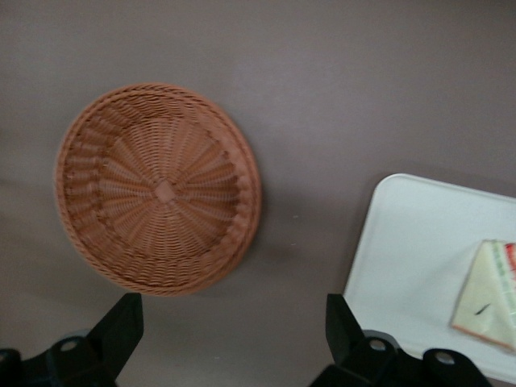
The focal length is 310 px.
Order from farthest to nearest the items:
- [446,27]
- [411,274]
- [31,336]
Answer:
[31,336] → [411,274] → [446,27]

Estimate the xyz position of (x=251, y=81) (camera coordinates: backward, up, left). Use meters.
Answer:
(-0.442, 0.165, 0.013)

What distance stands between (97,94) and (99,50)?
0.204ft

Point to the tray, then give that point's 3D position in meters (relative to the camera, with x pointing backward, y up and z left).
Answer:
(402, 266), at (-0.461, -0.102, -0.211)

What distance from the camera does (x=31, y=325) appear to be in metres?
0.543

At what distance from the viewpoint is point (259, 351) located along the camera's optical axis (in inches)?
19.97

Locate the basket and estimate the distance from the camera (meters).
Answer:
(157, 190), 0.465 meters

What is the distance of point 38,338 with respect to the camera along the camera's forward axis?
1.794ft

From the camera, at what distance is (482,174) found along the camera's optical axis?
430mm

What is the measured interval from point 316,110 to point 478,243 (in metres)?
0.301

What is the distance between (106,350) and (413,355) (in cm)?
49.9

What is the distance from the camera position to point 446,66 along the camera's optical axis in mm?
413

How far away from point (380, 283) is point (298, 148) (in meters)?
0.237

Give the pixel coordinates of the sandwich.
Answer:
(492, 294)

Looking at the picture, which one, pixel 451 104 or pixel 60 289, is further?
pixel 60 289

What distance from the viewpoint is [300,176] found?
1.496ft

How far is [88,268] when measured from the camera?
20.28 inches

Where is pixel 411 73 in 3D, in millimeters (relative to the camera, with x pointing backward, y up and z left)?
(-419, 168, -204)

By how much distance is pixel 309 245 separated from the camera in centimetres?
47.1

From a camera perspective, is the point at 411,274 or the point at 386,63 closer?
the point at 386,63
